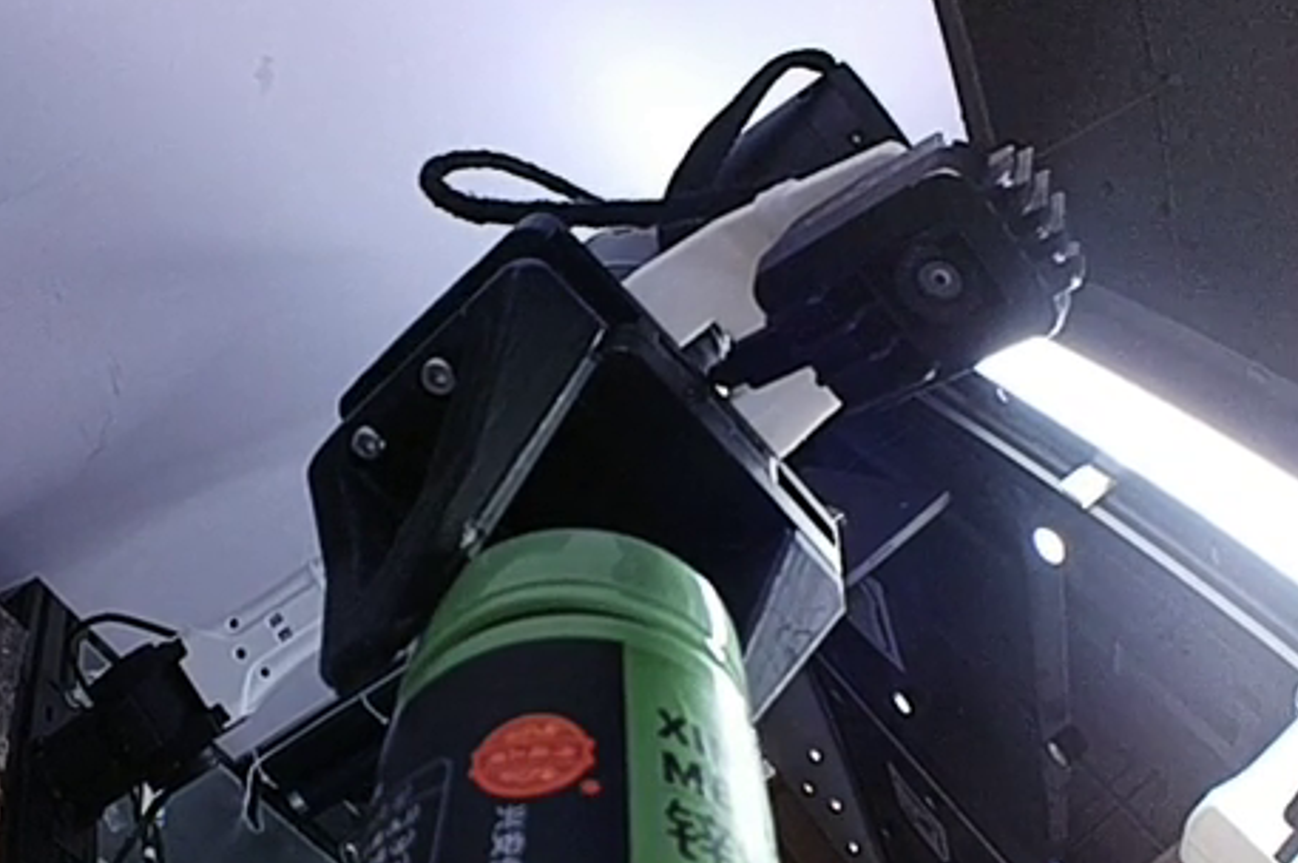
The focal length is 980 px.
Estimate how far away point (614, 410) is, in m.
0.186
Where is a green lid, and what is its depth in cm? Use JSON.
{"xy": [563, 572], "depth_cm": 12.3}
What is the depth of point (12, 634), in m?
0.664
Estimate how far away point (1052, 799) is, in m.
4.319
